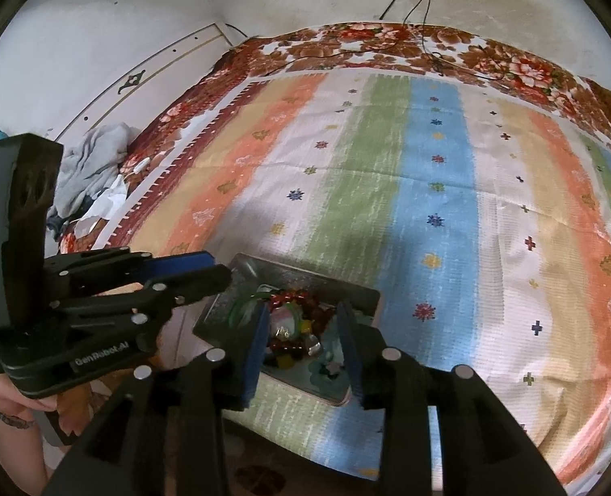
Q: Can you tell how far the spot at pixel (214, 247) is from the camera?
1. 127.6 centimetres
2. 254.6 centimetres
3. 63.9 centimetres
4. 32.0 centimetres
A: 4
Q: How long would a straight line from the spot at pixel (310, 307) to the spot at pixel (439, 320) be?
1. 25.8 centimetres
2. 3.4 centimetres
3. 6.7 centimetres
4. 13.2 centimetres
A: 4
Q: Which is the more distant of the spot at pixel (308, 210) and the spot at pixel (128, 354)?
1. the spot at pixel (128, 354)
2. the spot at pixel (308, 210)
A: 2
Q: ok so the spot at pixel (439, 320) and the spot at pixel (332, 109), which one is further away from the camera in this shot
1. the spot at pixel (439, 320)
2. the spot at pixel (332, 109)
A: 2
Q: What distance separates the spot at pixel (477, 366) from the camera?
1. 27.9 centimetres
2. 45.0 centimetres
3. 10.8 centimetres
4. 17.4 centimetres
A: 4
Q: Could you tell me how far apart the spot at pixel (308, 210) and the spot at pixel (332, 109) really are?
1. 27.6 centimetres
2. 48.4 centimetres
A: 1
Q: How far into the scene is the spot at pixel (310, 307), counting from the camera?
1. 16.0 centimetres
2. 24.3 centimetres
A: 2
